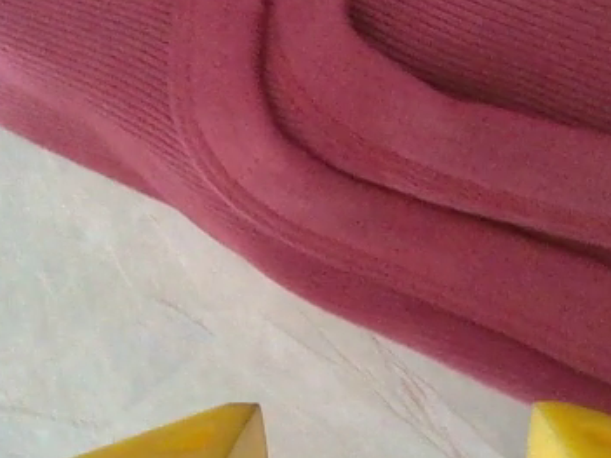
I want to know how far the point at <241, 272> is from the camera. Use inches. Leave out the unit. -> 6.3
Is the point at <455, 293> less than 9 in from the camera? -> yes
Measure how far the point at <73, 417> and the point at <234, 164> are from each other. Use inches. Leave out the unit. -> 4.0
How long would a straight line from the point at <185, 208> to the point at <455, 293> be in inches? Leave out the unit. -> 2.4
